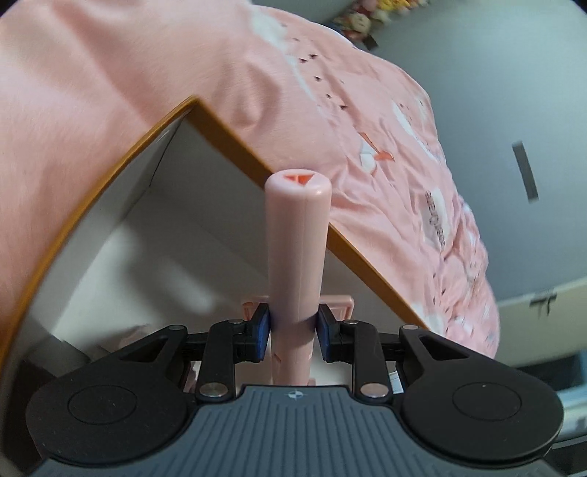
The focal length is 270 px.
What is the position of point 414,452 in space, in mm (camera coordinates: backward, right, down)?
(-40, 24, 42)

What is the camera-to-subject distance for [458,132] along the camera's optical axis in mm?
1583

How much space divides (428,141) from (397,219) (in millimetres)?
671

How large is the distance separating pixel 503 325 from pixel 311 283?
2.46m

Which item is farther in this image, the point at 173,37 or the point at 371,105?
the point at 371,105

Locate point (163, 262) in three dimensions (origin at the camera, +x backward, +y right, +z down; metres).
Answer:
(-0.192, -0.100, 0.013)

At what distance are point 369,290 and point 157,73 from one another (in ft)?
0.66

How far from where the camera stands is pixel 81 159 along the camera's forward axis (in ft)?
0.32

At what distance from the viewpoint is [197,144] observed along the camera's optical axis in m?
0.13

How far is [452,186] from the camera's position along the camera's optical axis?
757 mm

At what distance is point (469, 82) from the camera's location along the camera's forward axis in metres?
1.38

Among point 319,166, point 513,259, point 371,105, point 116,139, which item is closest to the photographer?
point 116,139

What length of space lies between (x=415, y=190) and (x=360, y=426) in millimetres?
603

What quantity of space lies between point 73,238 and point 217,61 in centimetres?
16.3

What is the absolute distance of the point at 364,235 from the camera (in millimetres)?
327

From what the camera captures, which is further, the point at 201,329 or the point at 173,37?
the point at 201,329

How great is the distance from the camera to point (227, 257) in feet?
0.74

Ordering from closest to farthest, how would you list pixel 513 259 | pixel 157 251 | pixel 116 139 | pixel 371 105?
1. pixel 116 139
2. pixel 157 251
3. pixel 371 105
4. pixel 513 259

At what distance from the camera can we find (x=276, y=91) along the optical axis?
225mm

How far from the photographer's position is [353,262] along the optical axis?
16.4 cm

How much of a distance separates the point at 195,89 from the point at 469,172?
203.6 cm

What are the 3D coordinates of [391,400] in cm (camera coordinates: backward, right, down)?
(-5.7, 2.4, 3.8)
